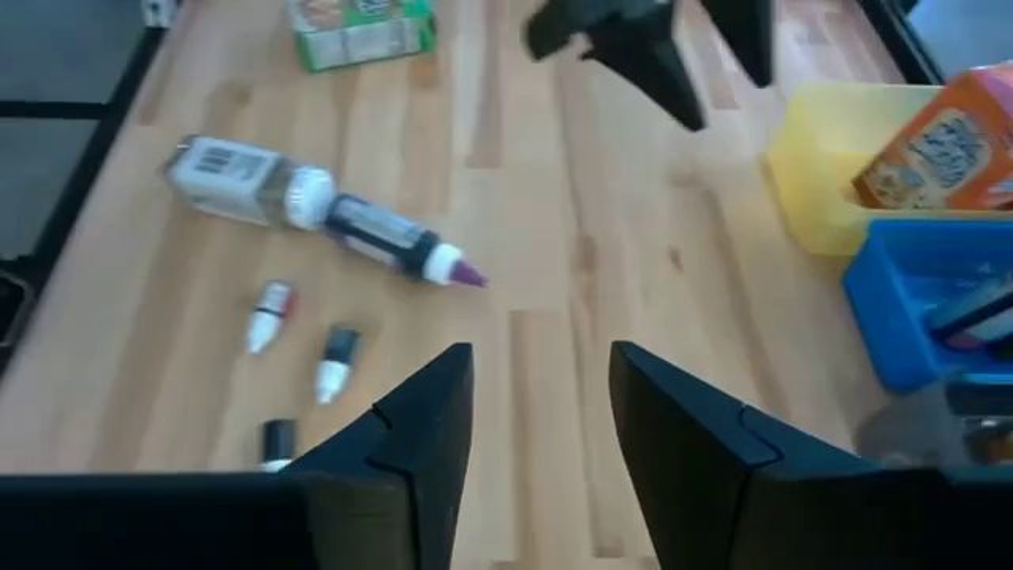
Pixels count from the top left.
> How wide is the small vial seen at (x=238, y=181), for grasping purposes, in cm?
5.4 cm
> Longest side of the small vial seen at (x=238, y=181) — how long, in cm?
11.8 cm
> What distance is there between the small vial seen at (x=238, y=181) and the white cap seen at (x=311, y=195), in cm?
5.0 cm
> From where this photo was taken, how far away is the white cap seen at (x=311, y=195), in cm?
35.4 cm
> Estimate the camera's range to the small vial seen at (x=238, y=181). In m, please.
0.351 m
